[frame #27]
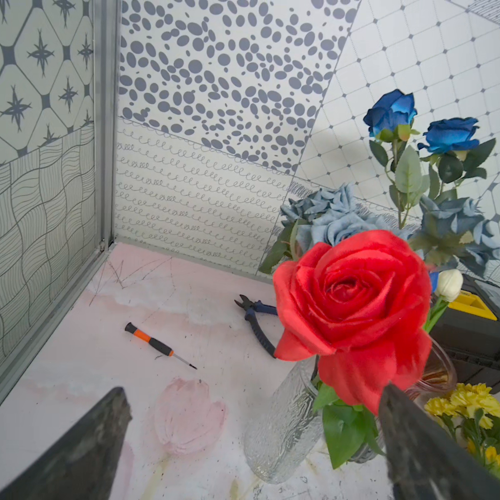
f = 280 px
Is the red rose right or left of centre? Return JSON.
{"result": "right"}

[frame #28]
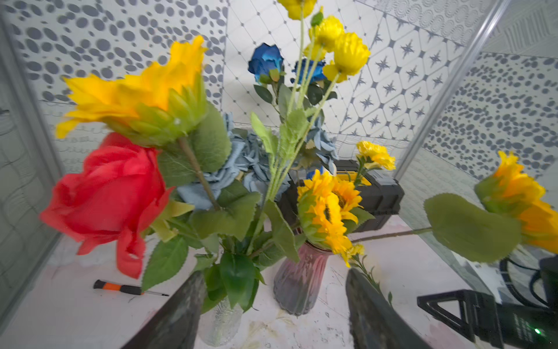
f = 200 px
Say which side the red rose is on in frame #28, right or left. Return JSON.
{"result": "left"}

